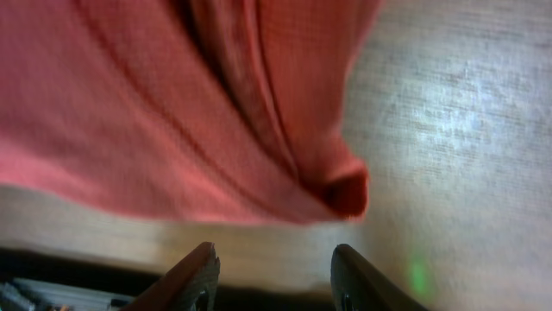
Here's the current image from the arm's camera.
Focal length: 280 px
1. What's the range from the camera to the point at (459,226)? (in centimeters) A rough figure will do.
14 cm
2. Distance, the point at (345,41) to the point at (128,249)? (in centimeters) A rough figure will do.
21 cm
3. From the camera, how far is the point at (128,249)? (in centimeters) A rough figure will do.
21 cm
